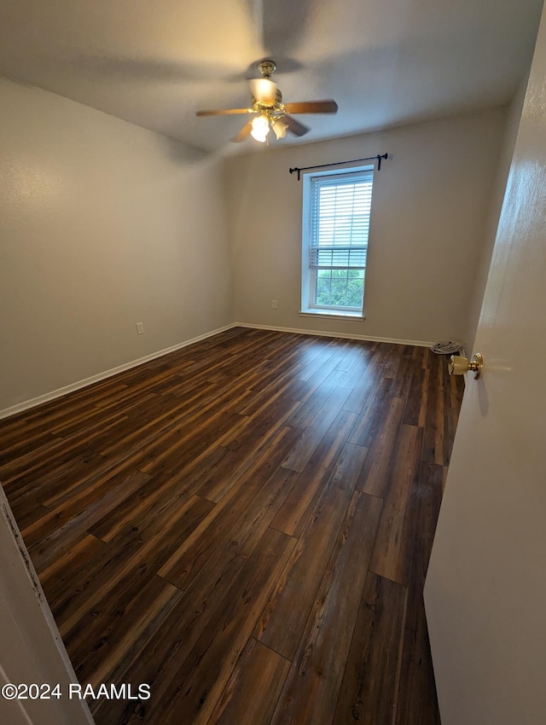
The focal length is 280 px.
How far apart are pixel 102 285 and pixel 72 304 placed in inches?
14.2

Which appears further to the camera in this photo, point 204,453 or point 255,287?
point 255,287

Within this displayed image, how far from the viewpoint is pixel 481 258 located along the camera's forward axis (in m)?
2.98

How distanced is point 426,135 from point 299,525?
12.9 ft

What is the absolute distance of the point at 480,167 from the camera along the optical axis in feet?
9.59

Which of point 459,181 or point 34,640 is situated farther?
point 459,181

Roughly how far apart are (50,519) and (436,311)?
401 centimetres

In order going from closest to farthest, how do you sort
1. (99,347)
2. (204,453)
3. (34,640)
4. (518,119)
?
(34,640)
(204,453)
(518,119)
(99,347)

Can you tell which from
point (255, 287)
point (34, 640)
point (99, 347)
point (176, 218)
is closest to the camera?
point (34, 640)

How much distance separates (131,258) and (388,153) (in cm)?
314

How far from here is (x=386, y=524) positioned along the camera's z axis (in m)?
1.33

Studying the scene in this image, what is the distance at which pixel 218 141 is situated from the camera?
335 centimetres

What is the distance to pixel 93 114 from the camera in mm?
2586

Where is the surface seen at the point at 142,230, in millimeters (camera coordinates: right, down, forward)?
(-1467, -1477, 3180)

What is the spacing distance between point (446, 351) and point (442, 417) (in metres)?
1.53

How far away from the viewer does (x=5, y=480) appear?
65.5 inches

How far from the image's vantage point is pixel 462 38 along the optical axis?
1.82 metres

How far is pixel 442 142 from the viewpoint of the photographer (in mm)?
3000

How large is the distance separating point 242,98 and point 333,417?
2863 millimetres

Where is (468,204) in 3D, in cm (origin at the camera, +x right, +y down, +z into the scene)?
(211, -170, 306)

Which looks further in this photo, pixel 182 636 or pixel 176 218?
pixel 176 218

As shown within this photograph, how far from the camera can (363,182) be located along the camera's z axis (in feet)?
11.8

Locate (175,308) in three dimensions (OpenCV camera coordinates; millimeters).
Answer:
(-1296, -719, 3766)
